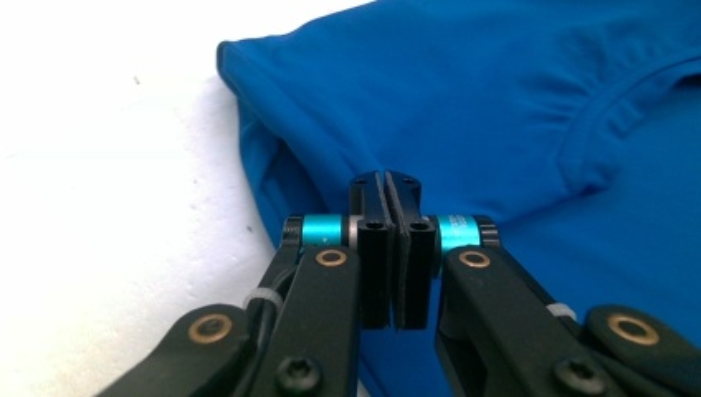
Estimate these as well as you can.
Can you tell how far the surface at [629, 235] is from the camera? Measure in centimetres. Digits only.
14
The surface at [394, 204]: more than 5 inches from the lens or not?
No
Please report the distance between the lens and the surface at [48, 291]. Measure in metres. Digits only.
0.11
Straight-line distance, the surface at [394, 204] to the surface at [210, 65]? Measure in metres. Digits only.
0.12
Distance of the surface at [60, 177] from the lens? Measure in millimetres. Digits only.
131
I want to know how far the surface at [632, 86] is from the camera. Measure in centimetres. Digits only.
18
